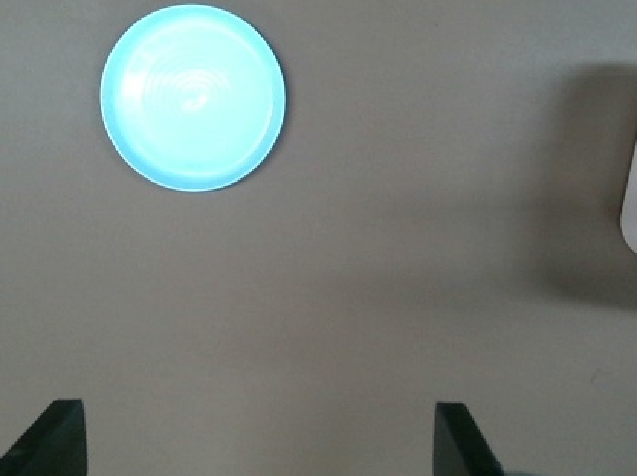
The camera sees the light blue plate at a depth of 60.3 centimetres.
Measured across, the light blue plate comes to 18.5 centimetres.
